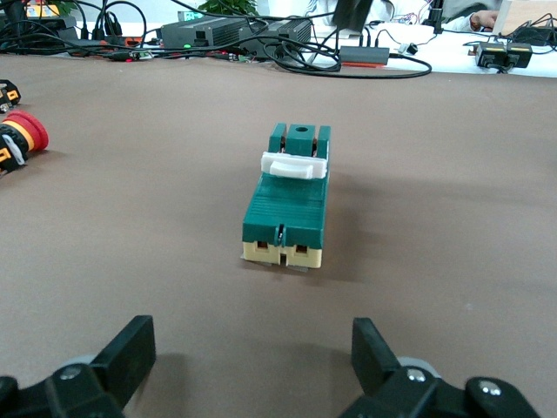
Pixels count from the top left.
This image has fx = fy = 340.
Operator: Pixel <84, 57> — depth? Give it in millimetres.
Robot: ~699mm
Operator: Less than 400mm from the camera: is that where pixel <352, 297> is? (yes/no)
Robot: Yes
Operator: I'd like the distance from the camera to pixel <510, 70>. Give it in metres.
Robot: ~0.608m
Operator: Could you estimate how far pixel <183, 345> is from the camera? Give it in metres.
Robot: ~0.150m
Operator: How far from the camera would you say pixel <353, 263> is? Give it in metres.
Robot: ~0.193m
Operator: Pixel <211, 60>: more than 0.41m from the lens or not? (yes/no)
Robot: Yes
